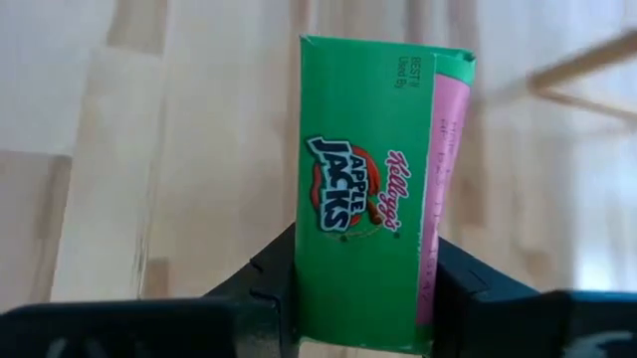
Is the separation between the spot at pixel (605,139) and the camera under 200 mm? Nope.
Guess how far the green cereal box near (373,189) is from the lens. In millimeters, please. 72
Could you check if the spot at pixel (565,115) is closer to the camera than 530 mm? Yep.
